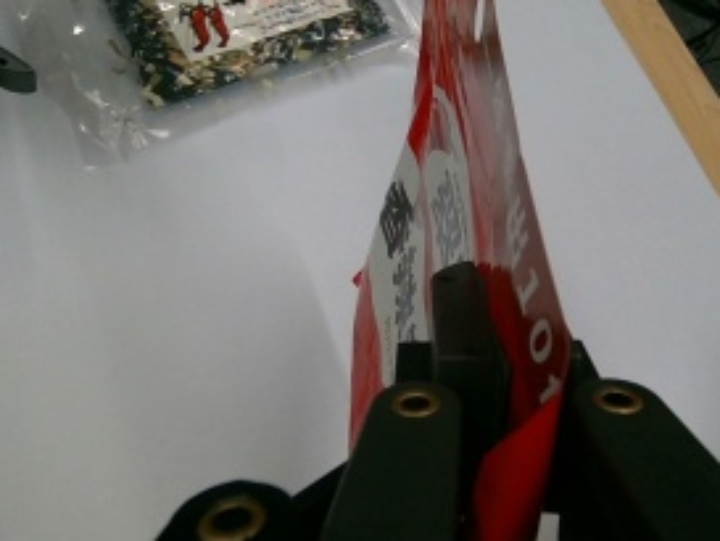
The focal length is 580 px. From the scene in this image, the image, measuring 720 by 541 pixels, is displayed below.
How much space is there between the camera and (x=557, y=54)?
436 mm

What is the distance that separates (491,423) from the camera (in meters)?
0.077

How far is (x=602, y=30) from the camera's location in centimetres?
44.9

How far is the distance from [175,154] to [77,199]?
6.2cm

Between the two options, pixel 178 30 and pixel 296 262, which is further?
pixel 178 30

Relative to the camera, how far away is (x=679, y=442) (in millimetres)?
59

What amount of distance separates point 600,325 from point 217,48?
0.313 m

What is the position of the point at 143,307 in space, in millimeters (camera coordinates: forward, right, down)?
(344, -121, 21)

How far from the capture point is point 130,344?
1.100ft

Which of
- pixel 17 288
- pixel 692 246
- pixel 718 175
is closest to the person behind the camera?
pixel 17 288

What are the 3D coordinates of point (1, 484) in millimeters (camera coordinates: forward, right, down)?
(307, -175, 106)

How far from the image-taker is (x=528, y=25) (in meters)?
0.445

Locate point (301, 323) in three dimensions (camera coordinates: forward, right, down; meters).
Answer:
(0.345, -0.033, 0.031)

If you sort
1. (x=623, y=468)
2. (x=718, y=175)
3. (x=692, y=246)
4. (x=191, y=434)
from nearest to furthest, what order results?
1. (x=623, y=468)
2. (x=191, y=434)
3. (x=692, y=246)
4. (x=718, y=175)

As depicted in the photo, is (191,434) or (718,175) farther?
(718,175)

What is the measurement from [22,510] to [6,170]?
19.5 centimetres

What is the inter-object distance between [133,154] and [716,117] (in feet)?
1.472

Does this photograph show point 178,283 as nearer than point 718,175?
Yes

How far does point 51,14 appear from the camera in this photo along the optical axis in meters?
0.408

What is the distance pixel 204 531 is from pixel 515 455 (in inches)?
1.42

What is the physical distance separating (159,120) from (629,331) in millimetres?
329

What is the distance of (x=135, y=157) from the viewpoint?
37.9 centimetres

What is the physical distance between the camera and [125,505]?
0.305 m
